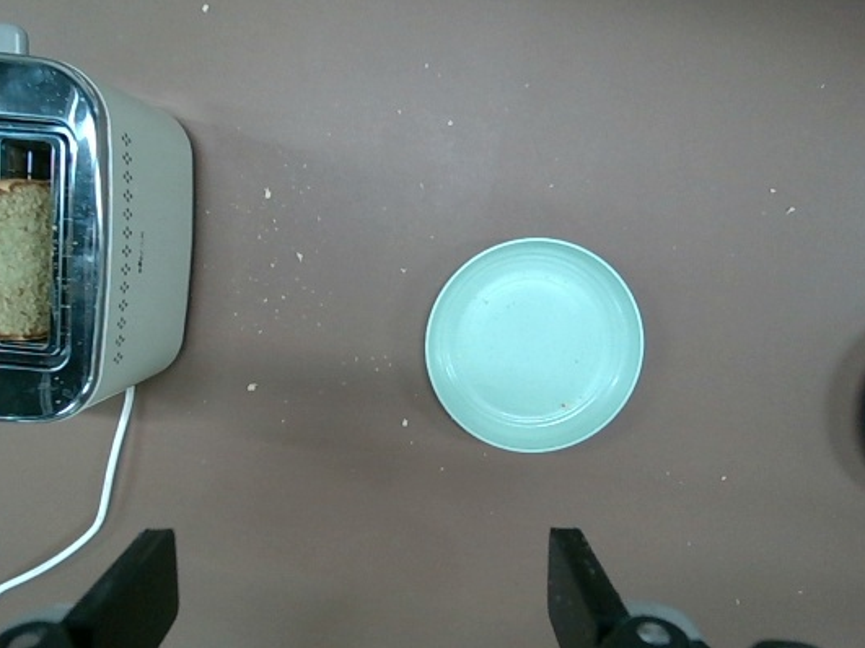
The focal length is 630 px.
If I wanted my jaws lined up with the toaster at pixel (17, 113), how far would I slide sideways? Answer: Left by 0.243 m
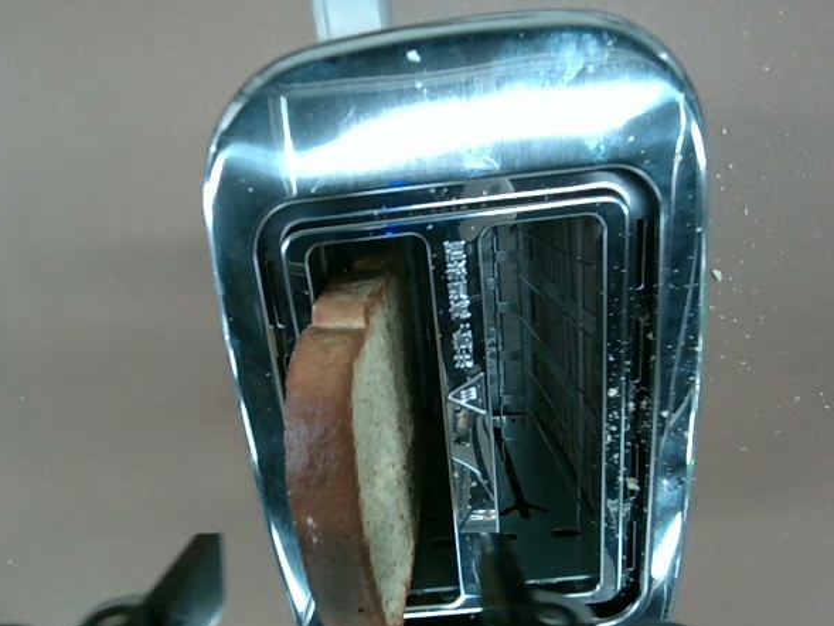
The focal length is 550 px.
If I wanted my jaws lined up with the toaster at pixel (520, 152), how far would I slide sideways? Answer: Right by 0.048 m
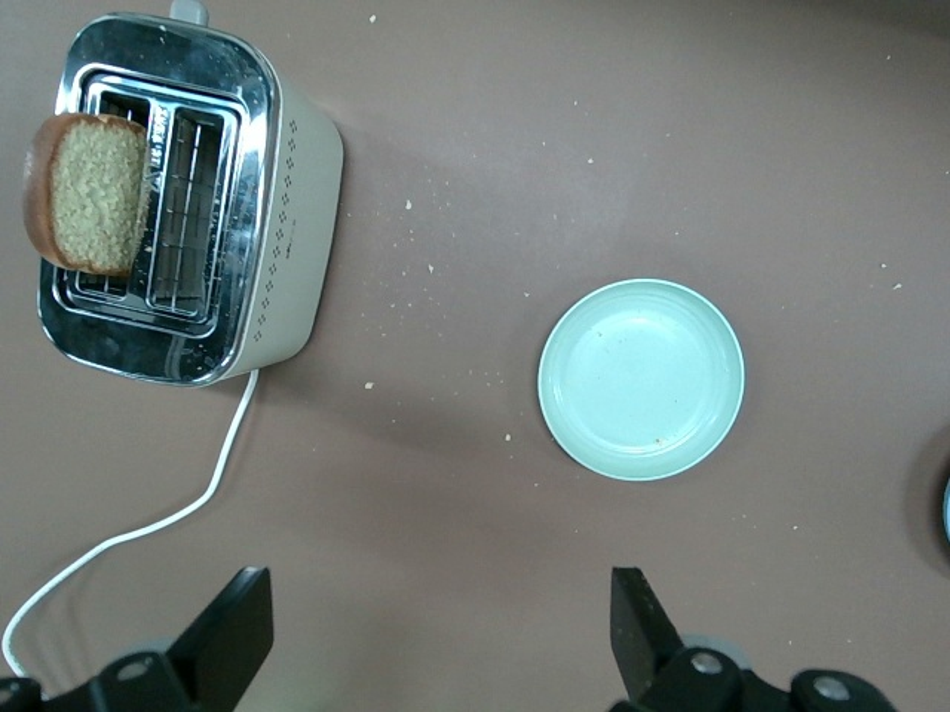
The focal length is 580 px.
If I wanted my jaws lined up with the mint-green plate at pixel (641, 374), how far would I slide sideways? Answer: Right by 0.170 m
